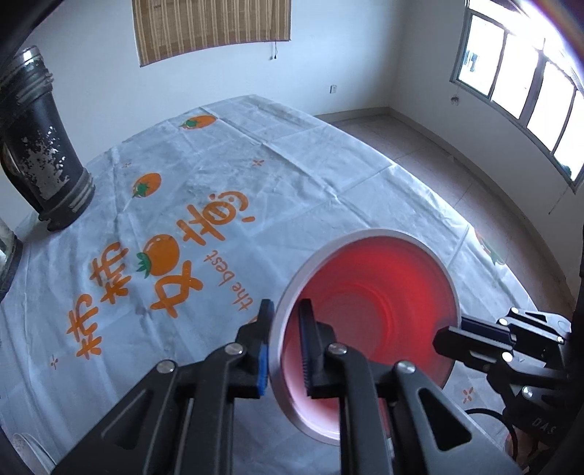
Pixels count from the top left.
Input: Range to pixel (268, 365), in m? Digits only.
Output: 0.081
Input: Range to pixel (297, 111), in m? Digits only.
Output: 0.448
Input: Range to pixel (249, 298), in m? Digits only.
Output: 0.200
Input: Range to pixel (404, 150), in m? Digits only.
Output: 2.013
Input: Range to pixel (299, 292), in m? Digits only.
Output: 0.095
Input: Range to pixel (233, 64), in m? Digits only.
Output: 1.205
